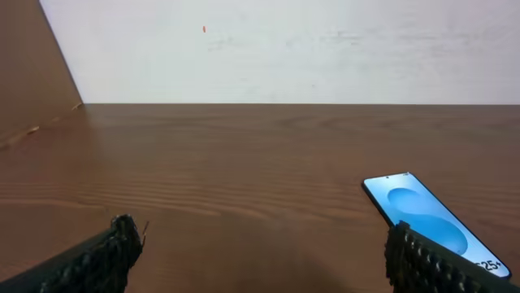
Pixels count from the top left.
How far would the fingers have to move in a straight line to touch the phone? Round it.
28 centimeters
